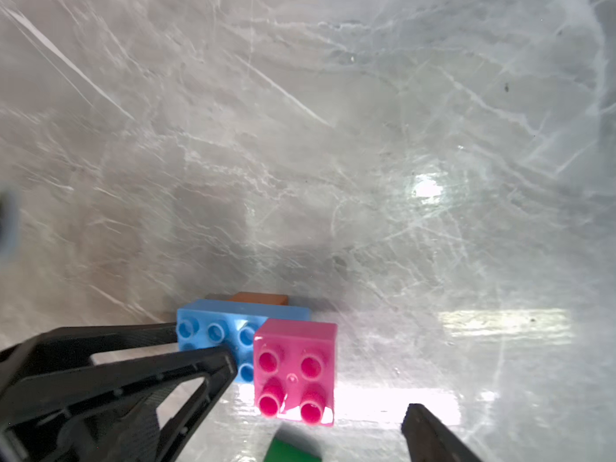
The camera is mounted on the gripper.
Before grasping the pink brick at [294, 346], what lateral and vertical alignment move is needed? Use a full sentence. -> The planar move that aligns the end effector with the pink brick at [294, 346] is 0.004 meters to the right and 0.009 meters up.
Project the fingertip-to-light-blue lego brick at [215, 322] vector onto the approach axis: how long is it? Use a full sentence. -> Only counting the approach direction, the light-blue lego brick at [215, 322] is forward of the fingertip plane by 0.048 meters.
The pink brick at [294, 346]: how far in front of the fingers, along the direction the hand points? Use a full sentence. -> To be level with the pink brick at [294, 346], the gripper must still advance 0.022 meters.
